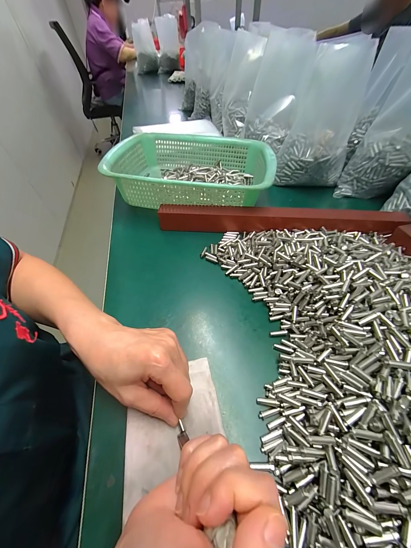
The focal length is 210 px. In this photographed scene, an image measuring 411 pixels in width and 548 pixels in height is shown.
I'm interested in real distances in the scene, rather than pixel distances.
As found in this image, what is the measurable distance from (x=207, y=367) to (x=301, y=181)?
0.422 metres

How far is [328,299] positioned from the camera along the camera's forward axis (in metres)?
0.235

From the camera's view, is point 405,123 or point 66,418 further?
point 405,123

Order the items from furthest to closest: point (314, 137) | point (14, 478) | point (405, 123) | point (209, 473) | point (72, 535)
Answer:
point (314, 137), point (405, 123), point (72, 535), point (14, 478), point (209, 473)

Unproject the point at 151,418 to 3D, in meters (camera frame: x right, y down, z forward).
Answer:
(-0.051, 0.136, 0.201)

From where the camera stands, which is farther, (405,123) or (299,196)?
(299,196)

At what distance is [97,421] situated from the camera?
7.88 inches

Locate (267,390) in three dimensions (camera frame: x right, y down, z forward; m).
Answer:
(0.062, 0.117, 0.214)

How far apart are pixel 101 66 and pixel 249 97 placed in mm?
2086

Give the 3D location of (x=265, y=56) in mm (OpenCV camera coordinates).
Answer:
(131, -472, 461)

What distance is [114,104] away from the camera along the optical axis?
2.025 meters

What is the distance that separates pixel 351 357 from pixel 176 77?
1.500 metres

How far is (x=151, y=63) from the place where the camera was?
1.307m

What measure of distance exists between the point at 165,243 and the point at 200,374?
28.9cm

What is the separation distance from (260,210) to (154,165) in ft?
1.006

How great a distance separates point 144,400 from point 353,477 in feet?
0.541

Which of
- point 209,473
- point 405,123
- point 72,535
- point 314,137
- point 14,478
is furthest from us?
point 314,137

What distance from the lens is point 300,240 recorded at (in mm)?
301

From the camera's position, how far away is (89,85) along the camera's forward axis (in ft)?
6.373

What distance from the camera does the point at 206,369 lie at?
228 millimetres

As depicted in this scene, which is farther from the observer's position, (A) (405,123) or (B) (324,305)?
(A) (405,123)

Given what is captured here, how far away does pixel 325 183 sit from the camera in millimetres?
452

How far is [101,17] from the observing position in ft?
5.271
